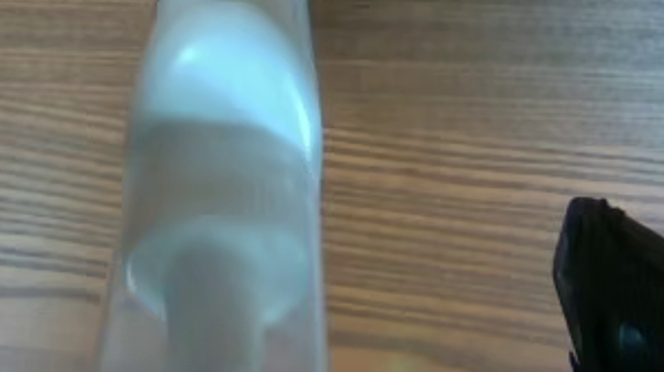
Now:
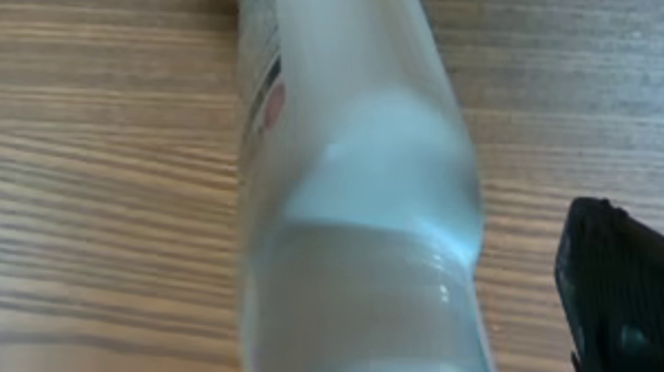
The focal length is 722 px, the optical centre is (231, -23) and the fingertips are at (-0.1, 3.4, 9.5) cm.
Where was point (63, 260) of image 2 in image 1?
[42, 215]
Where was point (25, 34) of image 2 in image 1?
out of view
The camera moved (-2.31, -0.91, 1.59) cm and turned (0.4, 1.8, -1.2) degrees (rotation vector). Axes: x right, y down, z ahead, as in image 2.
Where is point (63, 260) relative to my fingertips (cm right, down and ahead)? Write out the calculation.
Match in image 1: (42, 215)
Lens distortion: small
Corrected for the turn = (42, 215) rotated by (-0.4, -1.8, 1.2) degrees = (12, 218)
Disparity in x = 12 - 63 = -51 px
Pixels from centre = 12 - 231 = -219 px
Depth = (focal length * move right - pixels from centre * move ahead) / disparity = (722 * (-2.31) - (-219) * 1.59) / (-51) = (-1667.82 - (-348.21)) / (-51) = -1319.61 / (-51) = 25.9 cm
Right of the camera = (x - centre x) * depth / focal length = (63 - 231) * 25.9 / 722 = -6.0 cm
Down from the camera = (y - centre y) * depth / focal length = (260 - (-23)) * 25.9 / 722 = 10.2 cm
From the fingertips = (right, down, depth) - fingertips = (-6.0, 10.2, 25.9) - (-0.1, 3.4, 9.5) = (-5.9, 6.8, 16.4) cm
If I closed now, would that point be between the fingertips? no
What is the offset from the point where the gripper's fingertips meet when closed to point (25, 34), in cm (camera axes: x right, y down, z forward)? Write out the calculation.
Match in image 1: out of view, so can't triangulate
Estimated depth: about 19.9 cm
Right of the camera = (x - centre x) * depth / focal length = (25 - 231) * 19.9 / 722 = -5.7 cm
Down from the camera = (y - centre y) * depth / focal length = (34 - (-23)) * 19.9 / 722 = 1.6 cm
From the fingertips = (right, down, depth) - fingertips = (-5.7, 1.6, 19.9) - (-0.1, 3.4, 9.5) = (-5.6, -1.8, 10.4) cm
If I closed now, would that point be between the fingertips? no
